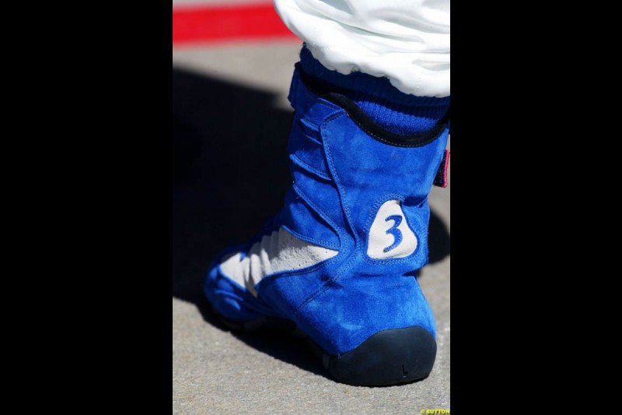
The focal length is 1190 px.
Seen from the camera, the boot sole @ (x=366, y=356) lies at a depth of 821 mm.
